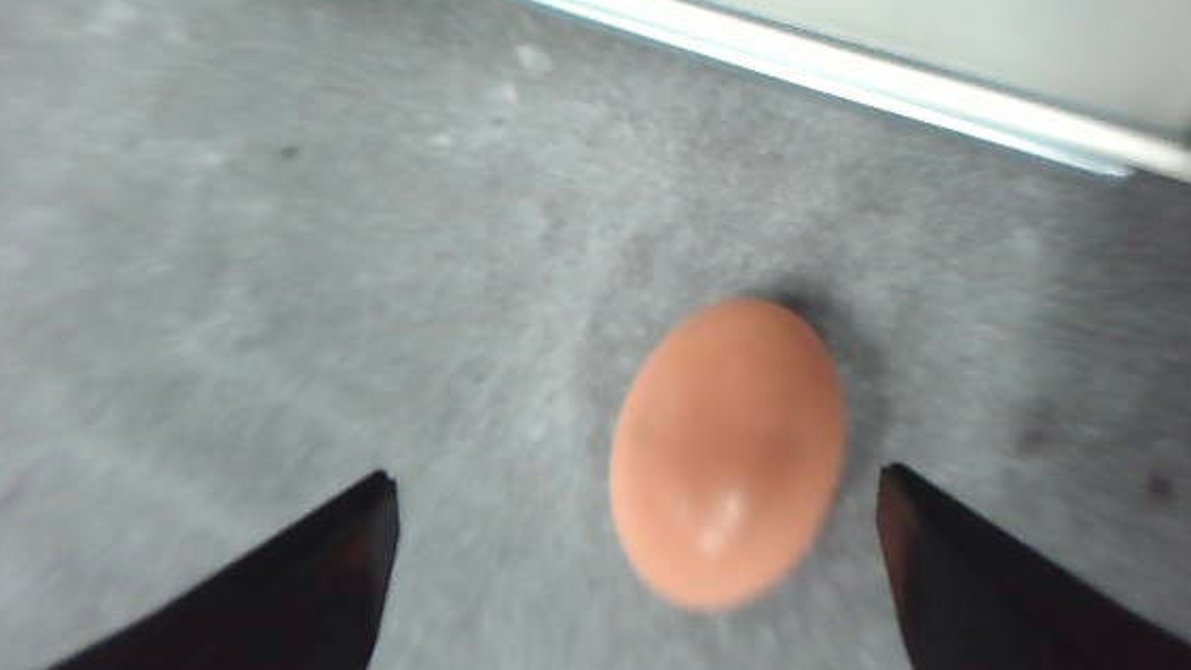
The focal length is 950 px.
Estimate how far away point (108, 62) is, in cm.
27.1
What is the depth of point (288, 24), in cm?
26.2
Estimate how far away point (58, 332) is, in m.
0.250
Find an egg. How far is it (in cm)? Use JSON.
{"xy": [726, 451], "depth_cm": 17.1}
